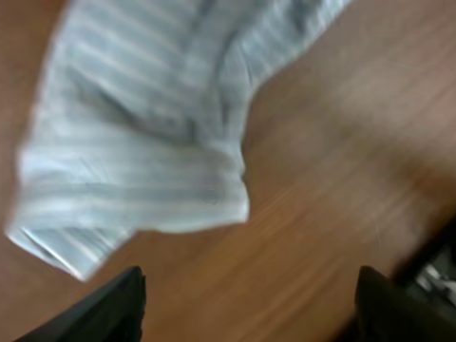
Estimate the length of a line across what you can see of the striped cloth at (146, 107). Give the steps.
Physical size ≈ 10.9 cm
Edges: (46, 61), (240, 152)
Size in pixels = √((240 − 46)² + (152 − 61)²) = 214 px
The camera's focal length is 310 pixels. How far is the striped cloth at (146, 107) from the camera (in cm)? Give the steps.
Distance from the camera = focal length × physical size ÷ size in pixels = 310 × 10.9 ÷ 214 = 15.8 cm
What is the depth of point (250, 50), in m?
0.180
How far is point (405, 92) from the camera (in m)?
0.267
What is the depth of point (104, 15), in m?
0.143
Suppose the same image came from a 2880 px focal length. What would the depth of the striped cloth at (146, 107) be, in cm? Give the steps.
Distance from the camera = focal length × physical size ÷ size in pixels = 2880 × 10.9 ÷ 214 = 146.7 cm
